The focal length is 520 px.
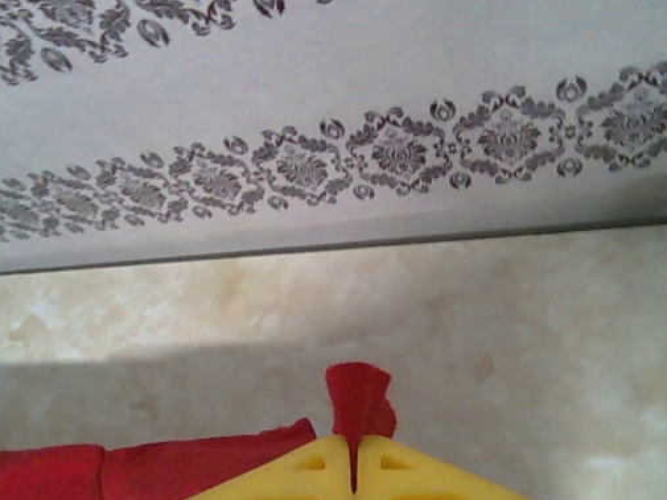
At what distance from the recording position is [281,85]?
0.258 meters

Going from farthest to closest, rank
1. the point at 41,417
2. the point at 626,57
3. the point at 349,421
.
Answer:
the point at 41,417
the point at 626,57
the point at 349,421

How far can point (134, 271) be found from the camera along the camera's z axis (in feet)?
1.387

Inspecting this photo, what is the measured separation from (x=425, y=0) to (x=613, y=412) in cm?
21.1

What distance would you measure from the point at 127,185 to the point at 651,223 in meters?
0.327

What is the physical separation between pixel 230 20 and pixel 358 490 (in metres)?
0.213

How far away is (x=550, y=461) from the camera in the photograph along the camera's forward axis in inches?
9.81

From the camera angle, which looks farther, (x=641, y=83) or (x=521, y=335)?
(x=521, y=335)

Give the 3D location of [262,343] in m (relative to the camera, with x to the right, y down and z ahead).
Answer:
(-0.047, 0.062, 0.344)

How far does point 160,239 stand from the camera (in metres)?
0.406

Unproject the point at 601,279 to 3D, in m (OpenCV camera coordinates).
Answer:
(0.150, 0.016, 0.285)

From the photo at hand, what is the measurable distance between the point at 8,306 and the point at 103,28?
318 mm

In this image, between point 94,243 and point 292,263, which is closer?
point 292,263

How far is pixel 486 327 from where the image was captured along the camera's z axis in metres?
0.295

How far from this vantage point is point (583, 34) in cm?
21.2

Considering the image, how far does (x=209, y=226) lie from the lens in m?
0.380

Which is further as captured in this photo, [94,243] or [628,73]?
[94,243]

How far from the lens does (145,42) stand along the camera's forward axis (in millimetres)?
246

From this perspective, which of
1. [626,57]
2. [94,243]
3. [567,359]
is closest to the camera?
[626,57]

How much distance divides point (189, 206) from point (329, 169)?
11.2 centimetres

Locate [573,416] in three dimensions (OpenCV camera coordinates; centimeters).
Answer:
(12.2, 8.4, 25.5)

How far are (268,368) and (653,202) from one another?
0.249m

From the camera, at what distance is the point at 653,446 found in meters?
0.236
